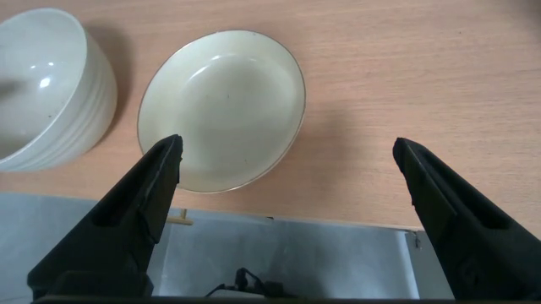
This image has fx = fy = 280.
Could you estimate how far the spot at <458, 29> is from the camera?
23.7cm

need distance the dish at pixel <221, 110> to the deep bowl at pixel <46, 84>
18.7cm

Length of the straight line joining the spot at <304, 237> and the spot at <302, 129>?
77.4cm

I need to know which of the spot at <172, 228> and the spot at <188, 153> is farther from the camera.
the spot at <172, 228>

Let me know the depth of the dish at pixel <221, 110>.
26.0cm

